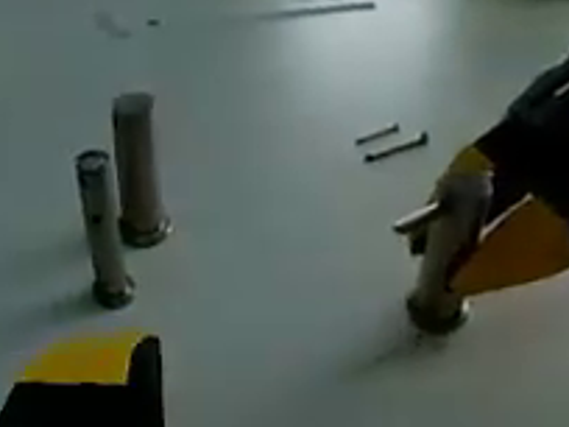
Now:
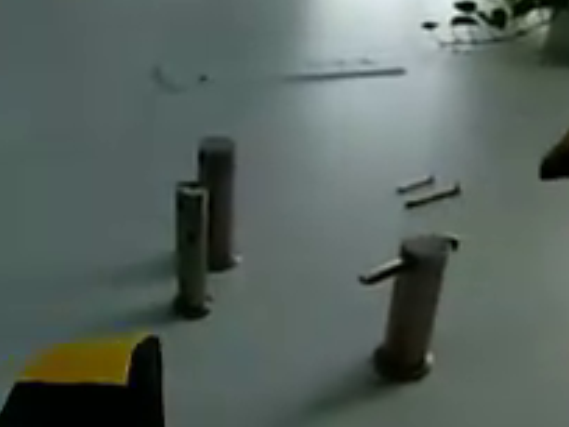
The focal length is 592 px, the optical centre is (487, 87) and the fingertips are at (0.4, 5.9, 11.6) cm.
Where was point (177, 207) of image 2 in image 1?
[80, 183]
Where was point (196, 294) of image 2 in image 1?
[114, 279]
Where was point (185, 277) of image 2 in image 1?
[99, 261]
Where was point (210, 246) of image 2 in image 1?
[126, 223]
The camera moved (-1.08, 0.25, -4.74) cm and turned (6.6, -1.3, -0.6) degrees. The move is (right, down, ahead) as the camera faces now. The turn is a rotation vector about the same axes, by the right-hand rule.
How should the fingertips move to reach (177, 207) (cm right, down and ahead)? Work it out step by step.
In image 1: (80, 183)
Lens distortion: too large to triangulate
Depth ≈ 21.3 cm
Right of the camera ≈ -12.6 cm
Down from the camera ≈ 4.9 cm
Offset = (right, down, depth) - fingertips = (-12.6, 4.9, 21.3) - (0.4, 5.9, 11.6) = (-13.0, -1.0, 9.7) cm
Between the fingers? no
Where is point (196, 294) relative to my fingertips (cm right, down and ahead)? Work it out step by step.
In image 1: (114, 279)
Lens distortion: too large to triangulate
Depth ≈ 22.6 cm
Right of the camera ≈ -12.8 cm
Down from the camera ≈ 9.1 cm
Offset = (right, down, depth) - fingertips = (-12.8, 9.1, 22.6) - (0.4, 5.9, 11.6) = (-13.2, 3.2, 11.0) cm
Between the fingers? no
